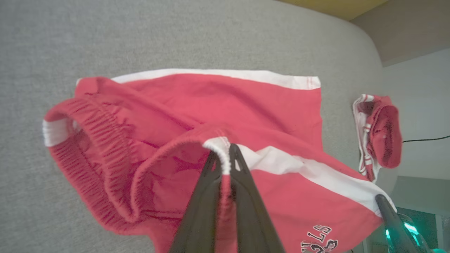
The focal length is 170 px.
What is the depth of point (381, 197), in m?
0.212
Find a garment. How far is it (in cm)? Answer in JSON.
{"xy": [375, 112], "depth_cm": 29.2}
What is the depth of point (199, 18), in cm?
17.8
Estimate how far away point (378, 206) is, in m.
0.214
